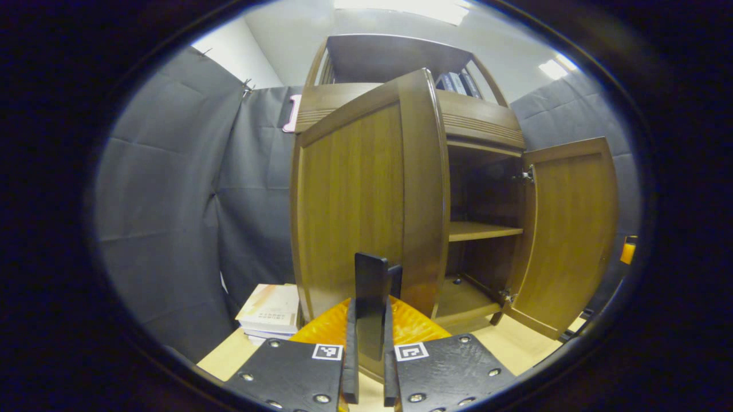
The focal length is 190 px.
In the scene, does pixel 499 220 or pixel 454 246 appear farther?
pixel 454 246

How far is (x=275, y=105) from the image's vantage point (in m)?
0.960

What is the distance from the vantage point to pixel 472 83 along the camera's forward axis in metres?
0.493

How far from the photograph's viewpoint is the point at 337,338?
7.9cm

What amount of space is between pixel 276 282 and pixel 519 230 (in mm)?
1160

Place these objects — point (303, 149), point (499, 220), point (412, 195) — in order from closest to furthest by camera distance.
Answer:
point (412, 195) < point (303, 149) < point (499, 220)

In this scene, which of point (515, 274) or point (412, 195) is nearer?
point (412, 195)

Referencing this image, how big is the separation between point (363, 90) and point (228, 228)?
3.180 ft

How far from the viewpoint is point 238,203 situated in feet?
2.734

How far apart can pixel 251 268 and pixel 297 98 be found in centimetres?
126.5

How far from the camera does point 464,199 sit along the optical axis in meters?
0.709

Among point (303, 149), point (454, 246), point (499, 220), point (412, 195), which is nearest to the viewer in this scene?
point (412, 195)

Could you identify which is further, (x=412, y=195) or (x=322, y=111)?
(x=322, y=111)

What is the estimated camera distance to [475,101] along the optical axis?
35.6 cm

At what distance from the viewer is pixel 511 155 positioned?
36.9 cm

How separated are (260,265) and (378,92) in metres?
1.060

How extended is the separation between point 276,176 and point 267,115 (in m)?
0.503

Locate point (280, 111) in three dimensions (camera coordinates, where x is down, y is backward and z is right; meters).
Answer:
(-0.715, -0.968, -0.560)

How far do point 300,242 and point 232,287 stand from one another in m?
0.896

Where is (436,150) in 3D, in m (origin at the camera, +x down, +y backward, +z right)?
(-0.053, -0.137, 0.059)

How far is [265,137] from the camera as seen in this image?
0.924 m

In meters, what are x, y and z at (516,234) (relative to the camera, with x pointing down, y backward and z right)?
(0.090, -0.390, 0.434)

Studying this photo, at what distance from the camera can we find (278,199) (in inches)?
36.20
